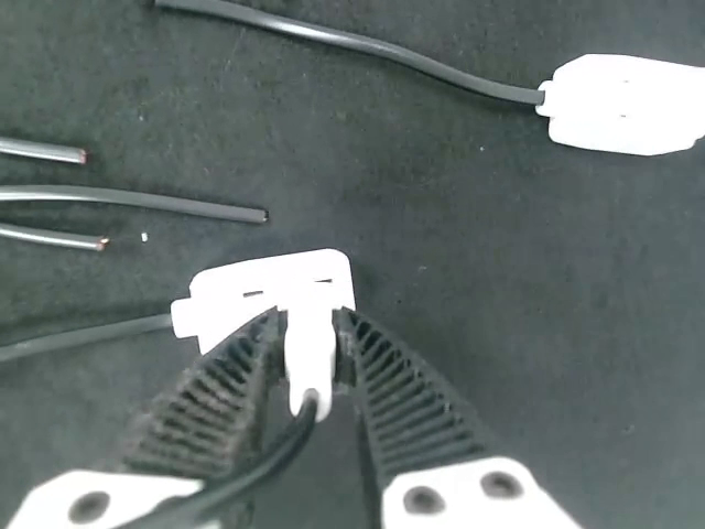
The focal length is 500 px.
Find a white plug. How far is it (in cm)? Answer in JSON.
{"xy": [615, 104], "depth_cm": 17.6}
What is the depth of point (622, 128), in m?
0.182
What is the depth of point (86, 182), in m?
0.153
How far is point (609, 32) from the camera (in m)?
0.189
